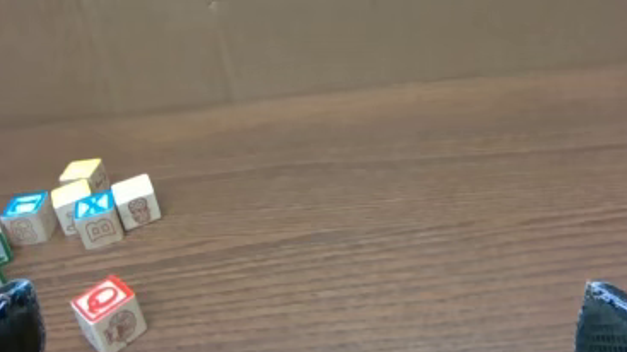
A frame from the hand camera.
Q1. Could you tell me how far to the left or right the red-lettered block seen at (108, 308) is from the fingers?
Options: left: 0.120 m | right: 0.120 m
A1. left: 0.120 m

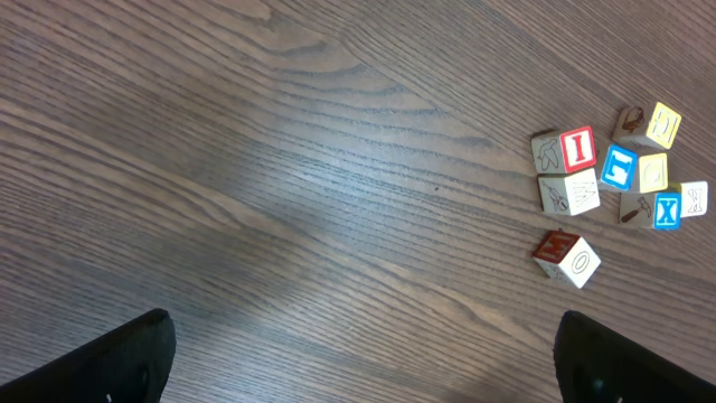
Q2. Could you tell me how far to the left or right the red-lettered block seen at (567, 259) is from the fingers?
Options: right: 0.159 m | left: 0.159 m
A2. right: 0.159 m

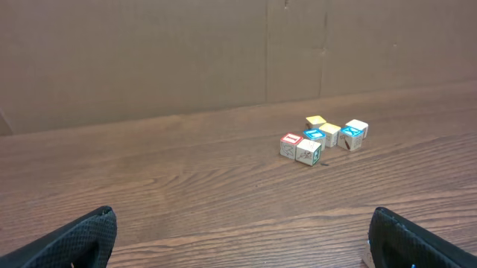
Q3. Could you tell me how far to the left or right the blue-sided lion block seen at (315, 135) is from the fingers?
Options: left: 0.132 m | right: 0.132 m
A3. right: 0.132 m

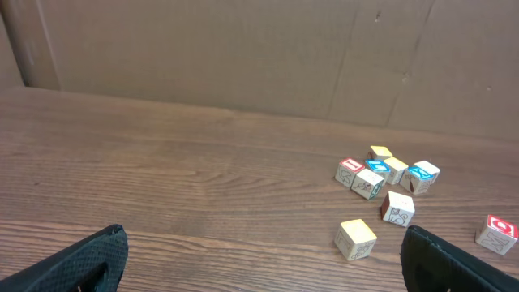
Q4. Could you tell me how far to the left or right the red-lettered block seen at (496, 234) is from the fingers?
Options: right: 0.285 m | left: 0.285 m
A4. right: 0.285 m

